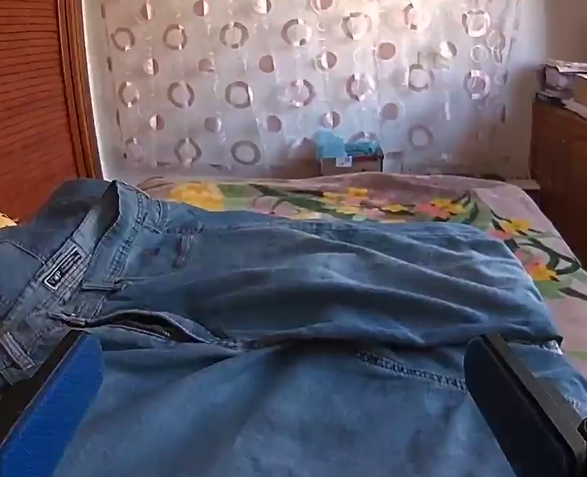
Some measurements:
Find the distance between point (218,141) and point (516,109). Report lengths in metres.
1.420 metres.

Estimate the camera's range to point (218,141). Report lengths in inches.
80.5 inches.

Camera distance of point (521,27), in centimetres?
164.8 centimetres.

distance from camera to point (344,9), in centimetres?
172.2 centimetres.

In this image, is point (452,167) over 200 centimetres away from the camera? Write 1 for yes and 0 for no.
0

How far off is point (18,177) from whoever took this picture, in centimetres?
88.2 centimetres.

